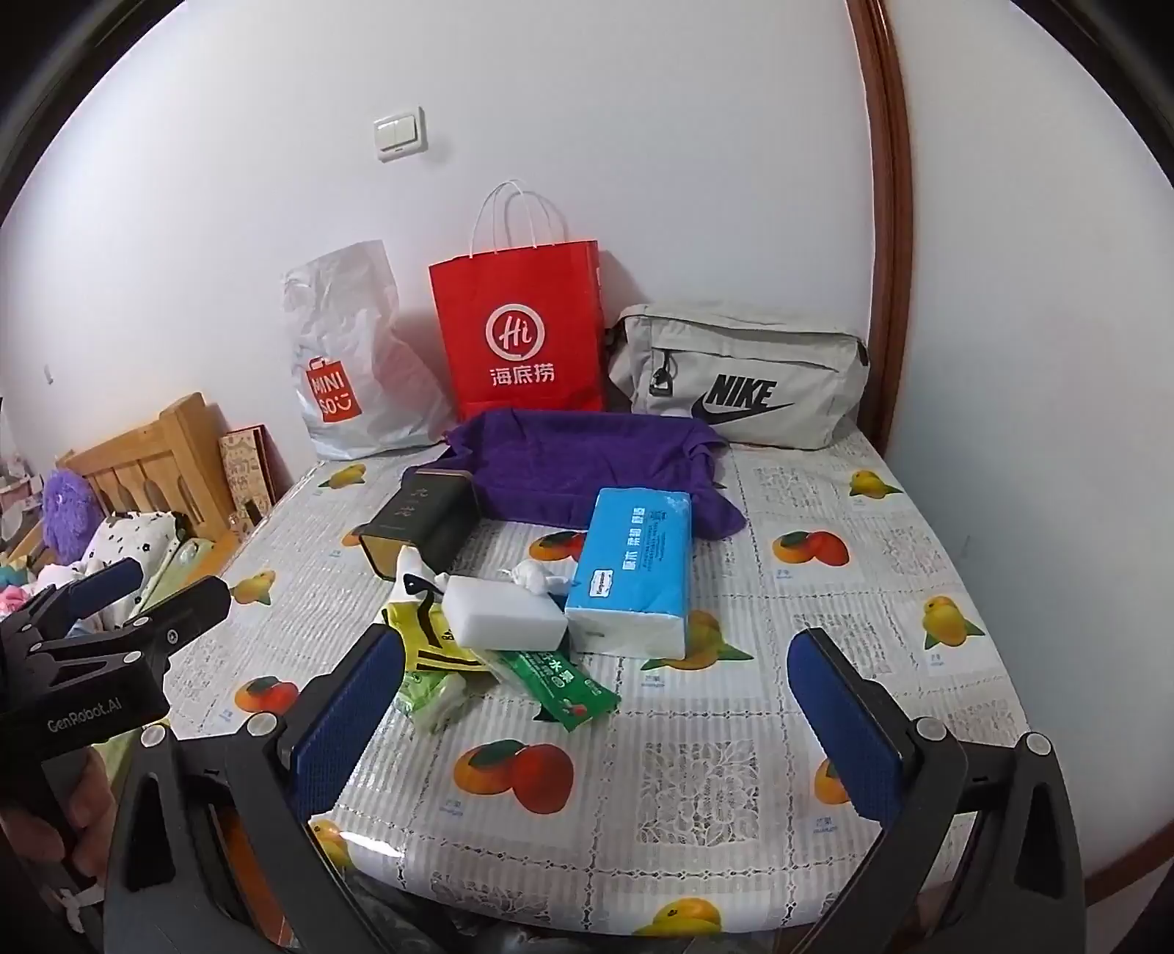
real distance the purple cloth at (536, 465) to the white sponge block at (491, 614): 32.8 centimeters.
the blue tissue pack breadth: 8.6 centimeters.
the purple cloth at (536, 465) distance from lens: 59.1 centimeters.
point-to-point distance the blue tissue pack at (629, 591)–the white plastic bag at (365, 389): 48.0 centimeters.
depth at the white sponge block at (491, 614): 28.7 centimeters.
